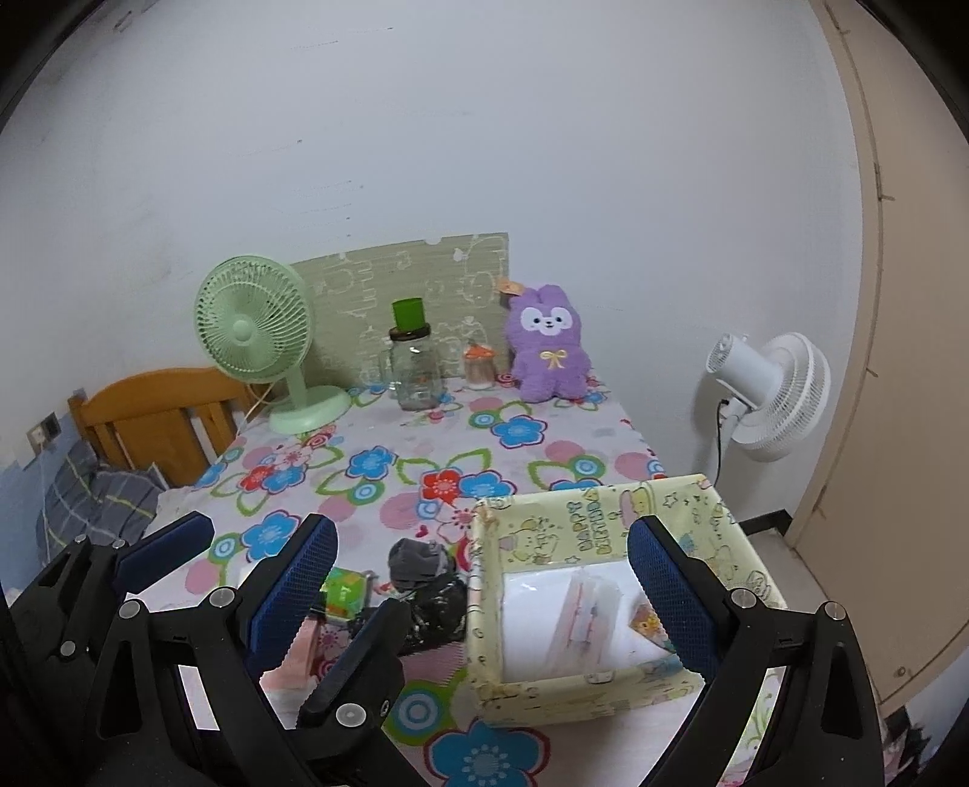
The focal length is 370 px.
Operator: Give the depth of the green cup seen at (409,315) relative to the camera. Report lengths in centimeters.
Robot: 57.8cm.
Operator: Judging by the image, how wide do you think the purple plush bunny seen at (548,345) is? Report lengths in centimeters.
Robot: 12.1cm.
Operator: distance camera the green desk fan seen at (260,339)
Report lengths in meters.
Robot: 0.487m.
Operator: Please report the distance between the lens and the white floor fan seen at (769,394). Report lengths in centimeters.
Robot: 58.1cm.
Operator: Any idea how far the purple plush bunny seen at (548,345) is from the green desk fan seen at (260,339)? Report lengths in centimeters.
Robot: 46.5cm.
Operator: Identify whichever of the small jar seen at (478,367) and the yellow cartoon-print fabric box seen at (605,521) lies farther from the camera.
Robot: The small jar.
